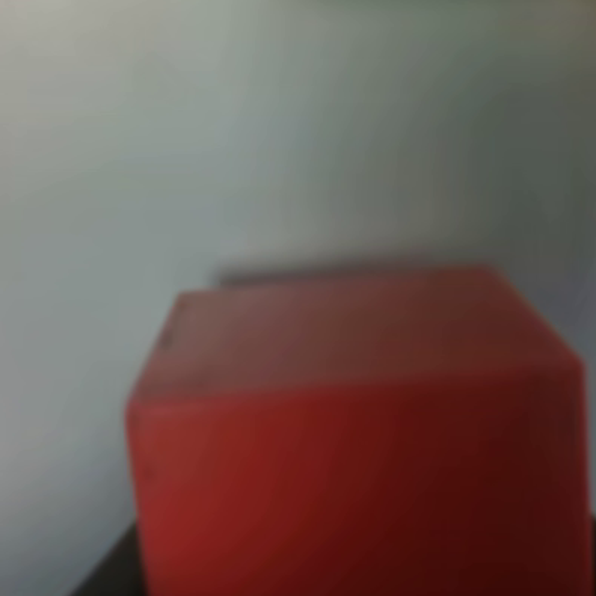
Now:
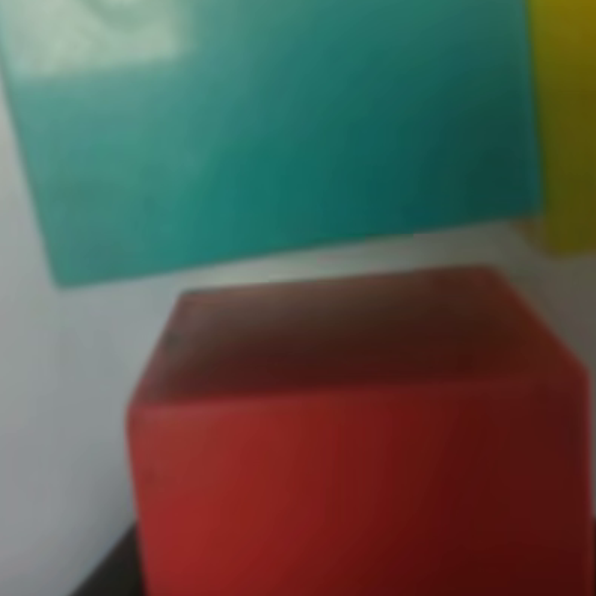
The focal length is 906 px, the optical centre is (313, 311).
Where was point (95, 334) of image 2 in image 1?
[175, 16]
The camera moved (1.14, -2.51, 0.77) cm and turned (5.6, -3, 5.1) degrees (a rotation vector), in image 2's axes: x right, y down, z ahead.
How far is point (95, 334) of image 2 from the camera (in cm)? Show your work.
Match in image 1: (175, 16)
Lens distortion: small
Corrected for the turn = (175, 16) rotated by (-5.6, 3, -5.1) degrees = (205, 124)
Disparity in y = 124 - 334 = -210 px
Pixels from centre = 124 - 311 = -187 px
Depth = (focal length * move down - pixels from centre * move ahead) / disparity = (906 * (-2.51) - (-187) * 0.77) / (-210) = (-2274.06 - (-143.99)) / (-210) = -2130.07 / (-210) = 10.1 cm
